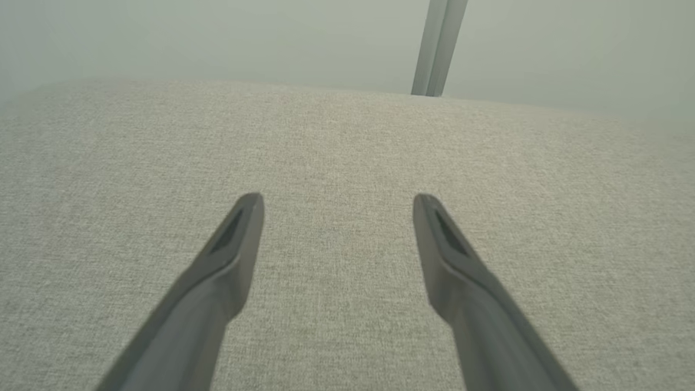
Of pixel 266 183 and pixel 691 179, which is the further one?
pixel 691 179

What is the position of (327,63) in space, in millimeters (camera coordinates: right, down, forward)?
(-38, -247, 707)

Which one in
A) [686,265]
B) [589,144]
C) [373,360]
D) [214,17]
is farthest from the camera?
[214,17]

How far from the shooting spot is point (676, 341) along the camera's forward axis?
0.203 metres

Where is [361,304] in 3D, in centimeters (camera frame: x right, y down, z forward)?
(0.7, 5.7, 19.7)

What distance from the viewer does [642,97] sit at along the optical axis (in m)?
0.820

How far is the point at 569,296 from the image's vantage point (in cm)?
21.6

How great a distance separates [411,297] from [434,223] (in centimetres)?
11.6

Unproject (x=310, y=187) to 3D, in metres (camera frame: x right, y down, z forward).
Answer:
(-0.026, -0.005, 0.266)

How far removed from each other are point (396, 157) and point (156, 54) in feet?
1.929

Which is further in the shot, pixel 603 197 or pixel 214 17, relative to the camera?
pixel 214 17

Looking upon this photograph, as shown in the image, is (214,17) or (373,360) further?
(214,17)

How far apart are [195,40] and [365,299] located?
635 millimetres

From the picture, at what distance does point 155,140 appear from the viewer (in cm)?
29.5

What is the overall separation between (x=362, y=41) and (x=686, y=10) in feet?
1.971

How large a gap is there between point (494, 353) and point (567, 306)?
6.79 inches

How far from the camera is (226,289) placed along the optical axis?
0.082 m

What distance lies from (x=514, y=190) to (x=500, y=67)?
0.539m

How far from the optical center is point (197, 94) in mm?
367

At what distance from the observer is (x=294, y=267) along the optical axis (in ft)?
0.688

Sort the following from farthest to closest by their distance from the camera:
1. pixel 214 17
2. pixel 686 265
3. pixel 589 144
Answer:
pixel 214 17, pixel 589 144, pixel 686 265

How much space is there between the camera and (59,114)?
0.317 meters

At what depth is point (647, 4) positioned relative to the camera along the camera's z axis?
2.213 ft
